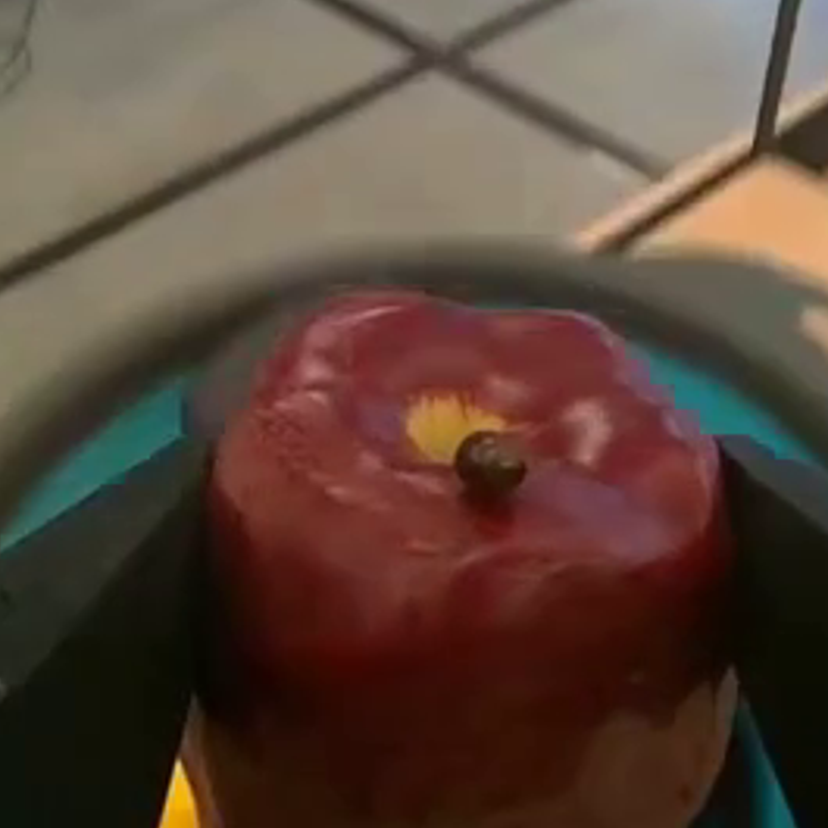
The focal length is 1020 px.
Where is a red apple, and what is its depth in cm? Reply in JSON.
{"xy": [467, 551], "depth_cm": 8.2}
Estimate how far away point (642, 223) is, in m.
0.420
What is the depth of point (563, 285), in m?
0.217
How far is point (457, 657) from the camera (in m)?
0.080
